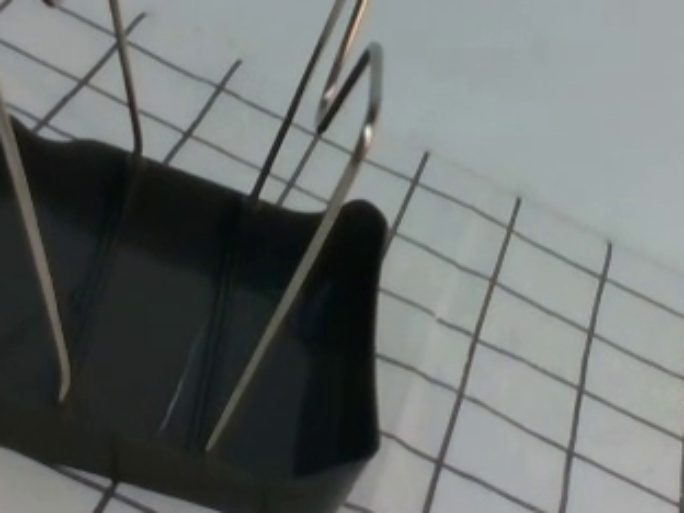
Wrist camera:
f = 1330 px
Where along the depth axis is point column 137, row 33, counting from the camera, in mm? Close to 607 mm.
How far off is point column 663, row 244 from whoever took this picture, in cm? The depth is 63.1 cm.
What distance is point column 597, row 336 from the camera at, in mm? Close to 568 mm.
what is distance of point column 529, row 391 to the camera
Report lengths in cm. Depth: 52.4 cm.
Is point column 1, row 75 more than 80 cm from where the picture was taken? No.
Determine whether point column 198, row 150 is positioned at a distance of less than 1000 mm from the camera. Yes.
